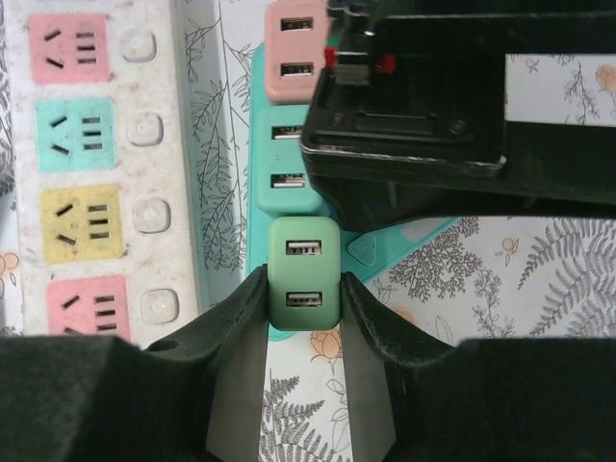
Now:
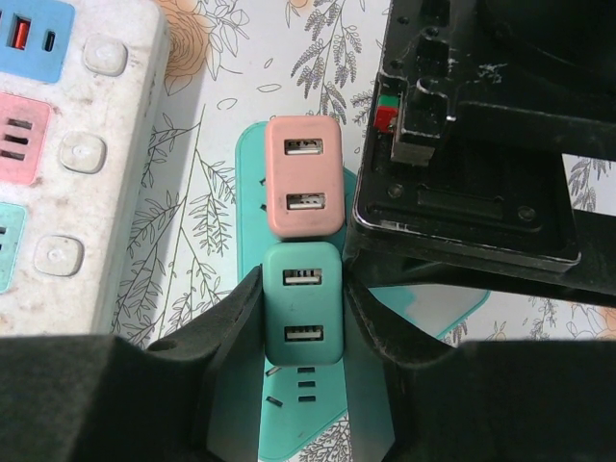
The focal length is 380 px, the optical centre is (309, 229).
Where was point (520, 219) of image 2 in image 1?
moved
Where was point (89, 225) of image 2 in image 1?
[160, 100]
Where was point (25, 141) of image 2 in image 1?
[93, 48]
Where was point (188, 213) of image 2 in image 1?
[233, 94]
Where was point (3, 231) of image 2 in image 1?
[98, 121]
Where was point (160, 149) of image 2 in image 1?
[194, 48]
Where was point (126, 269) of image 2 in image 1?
[197, 152]
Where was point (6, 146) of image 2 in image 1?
[80, 55]
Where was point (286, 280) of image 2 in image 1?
moved
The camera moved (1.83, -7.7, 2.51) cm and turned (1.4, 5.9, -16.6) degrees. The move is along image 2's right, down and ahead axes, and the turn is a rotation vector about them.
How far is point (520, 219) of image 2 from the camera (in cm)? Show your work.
In image 1: it moved, so can't triangulate
Estimated depth ≈ 8.7 cm
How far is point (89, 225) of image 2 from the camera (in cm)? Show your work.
In image 1: (160, 100)
Lens distortion: small
With the camera's turn undone = (160, 100) rotated by (-1.4, -5.9, 16.6) degrees = (159, 61)
Parallax in y = 61 - 225 = -164 px
Pixels from centre = 61 - 229 = -168 px
Depth = (focal length * move down - pixels from centre * move ahead) / parallax = (380 * (-7.7) - (-168) * 2.51) / (-164) = (-2926 - (-421.68)) / (-164) = -2504.32 / (-164) = 15.3 cm
